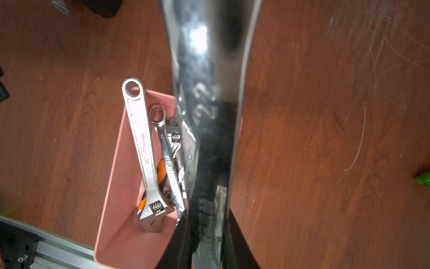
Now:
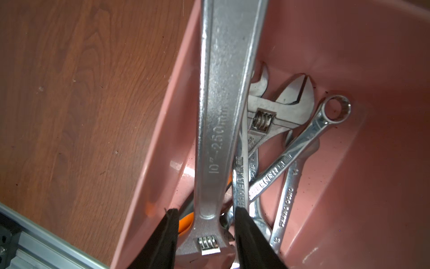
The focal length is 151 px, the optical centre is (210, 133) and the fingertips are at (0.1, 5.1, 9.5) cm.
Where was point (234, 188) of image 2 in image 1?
[168, 175]
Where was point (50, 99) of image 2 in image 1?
[62, 145]
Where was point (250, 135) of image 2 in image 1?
[172, 145]
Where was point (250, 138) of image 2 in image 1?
[173, 146]
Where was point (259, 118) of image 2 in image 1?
[174, 135]
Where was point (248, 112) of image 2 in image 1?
[167, 134]
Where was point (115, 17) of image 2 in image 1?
[99, 97]
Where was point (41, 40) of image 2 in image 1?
[57, 113]
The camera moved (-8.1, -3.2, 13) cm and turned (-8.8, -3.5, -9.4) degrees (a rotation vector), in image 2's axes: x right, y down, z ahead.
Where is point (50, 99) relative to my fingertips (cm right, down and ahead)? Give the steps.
In image 1: (62, 145)
Lens distortion: small
With the camera's turn undone = (62, 145) rotated by (8.8, 3.5, 9.4) degrees = (79, 99)
Shift in x = 79 - 50 = 29 px
Pixels from centre = 79 - 210 = -131 px
Depth = (focal length * move right - pixels from centre * move ahead) / shift = (151 * (-8.1) - (-131) * 13) / 29 = (-1223.1 - (-1703)) / 29 = 479.9 / 29 = 16.5 cm
Right of the camera: about -17.5 cm
Down from the camera: about -3.5 cm
From the fingertips = (right, down, depth) - fingertips = (-17.5, -3.5, 16.5) - (0.1, 5.1, 9.5) = (-17.6, -8.6, 7.0) cm
Would closing now pinch that exact spot? no
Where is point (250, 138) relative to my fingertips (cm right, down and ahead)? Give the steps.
In image 1: (173, 146)
Lens distortion: small
With the camera's turn undone = (173, 146) rotated by (8.8, 3.5, 9.4) degrees = (183, 117)
Shift in x = 183 - 250 = -67 px
Pixels from centre = 183 - 210 = -27 px
Depth = (focal length * move right - pixels from centre * move ahead) / shift = (151 * (-8.1) - (-27) * 13) / (-67) = (-1223.1 - (-351)) / (-67) = -872.1 / (-67) = 13.0 cm
Right of the camera = (x - centre x) * depth / focal length = (250 - 210) * 13.0 / 151 = 3.4 cm
Down from the camera = (y - centre y) * depth / focal length = (138 - 133) * 13.0 / 151 = 0.4 cm
From the fingertips = (right, down, depth) - fingertips = (3.4, 0.4, 13.0) - (0.1, 5.1, 9.5) = (3.3, -4.7, 3.5) cm
Would closing now pinch that exact spot? no
